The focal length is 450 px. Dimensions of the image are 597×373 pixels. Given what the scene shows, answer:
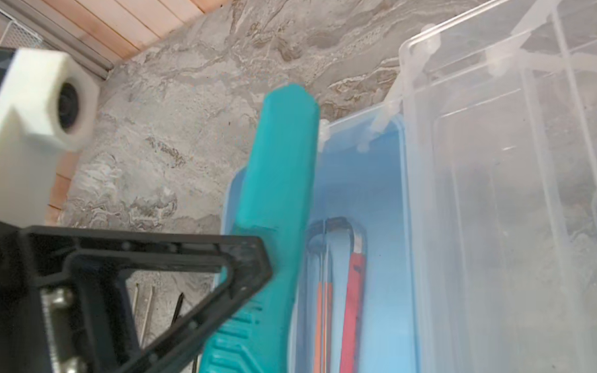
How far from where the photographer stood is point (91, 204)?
0.667m

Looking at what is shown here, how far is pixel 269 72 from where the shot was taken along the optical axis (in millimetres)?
503

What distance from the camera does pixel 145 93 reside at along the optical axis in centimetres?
69.1

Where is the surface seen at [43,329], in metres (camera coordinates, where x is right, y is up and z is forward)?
(-0.077, -0.040, 0.132)

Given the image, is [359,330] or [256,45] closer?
[359,330]

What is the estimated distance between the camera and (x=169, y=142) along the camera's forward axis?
1.922 feet

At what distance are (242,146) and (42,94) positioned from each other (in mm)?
321

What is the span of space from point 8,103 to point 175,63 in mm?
527

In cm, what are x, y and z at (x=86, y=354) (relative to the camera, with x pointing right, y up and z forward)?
(-6.6, -4.9, 13.6)

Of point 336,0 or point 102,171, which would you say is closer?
point 336,0

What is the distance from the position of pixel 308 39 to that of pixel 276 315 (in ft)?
1.225

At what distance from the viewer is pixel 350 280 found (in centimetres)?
32.5

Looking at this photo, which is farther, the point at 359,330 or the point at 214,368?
the point at 359,330

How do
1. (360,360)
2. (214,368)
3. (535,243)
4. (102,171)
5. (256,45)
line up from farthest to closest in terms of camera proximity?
(102,171)
(256,45)
(360,360)
(535,243)
(214,368)

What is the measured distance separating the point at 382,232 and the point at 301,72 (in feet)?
0.682

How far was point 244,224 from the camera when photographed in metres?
0.171

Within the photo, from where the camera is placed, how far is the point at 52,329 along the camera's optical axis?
0.134 metres

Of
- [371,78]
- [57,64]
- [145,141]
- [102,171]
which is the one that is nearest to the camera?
[57,64]

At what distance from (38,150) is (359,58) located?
30.9 cm

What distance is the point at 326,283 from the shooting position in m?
0.341

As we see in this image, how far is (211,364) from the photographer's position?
152 millimetres

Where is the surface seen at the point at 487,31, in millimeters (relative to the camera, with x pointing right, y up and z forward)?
(84, 65, 199)

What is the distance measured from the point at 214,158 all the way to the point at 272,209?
0.348 meters
